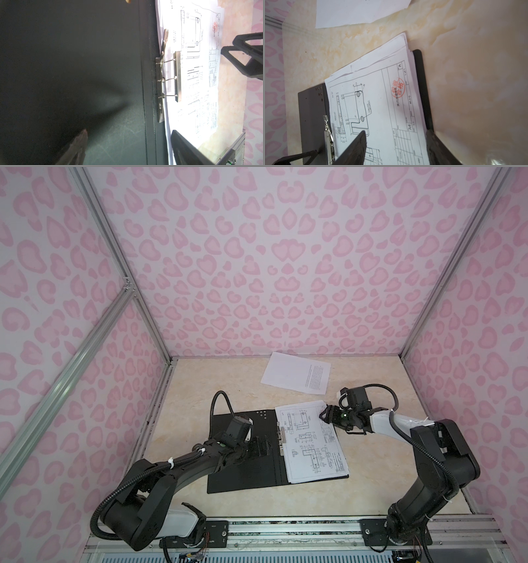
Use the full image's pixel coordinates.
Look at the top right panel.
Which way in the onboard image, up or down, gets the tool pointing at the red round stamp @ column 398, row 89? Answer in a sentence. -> That's a move up.
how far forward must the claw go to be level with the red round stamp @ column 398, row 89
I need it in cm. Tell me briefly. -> Around 4.2 centimetres to go.
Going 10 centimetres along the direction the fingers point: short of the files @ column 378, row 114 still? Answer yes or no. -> No
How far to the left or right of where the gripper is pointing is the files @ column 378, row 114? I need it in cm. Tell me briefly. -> Around 2.5 centimetres to the left.
